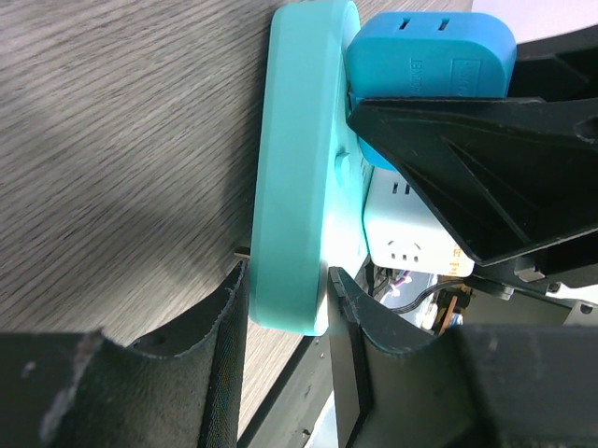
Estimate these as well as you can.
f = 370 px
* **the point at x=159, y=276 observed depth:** 0.136 metres
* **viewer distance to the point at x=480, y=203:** 0.141 metres
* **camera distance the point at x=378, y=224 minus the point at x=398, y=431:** 0.138 metres
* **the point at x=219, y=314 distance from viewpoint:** 0.091 metres
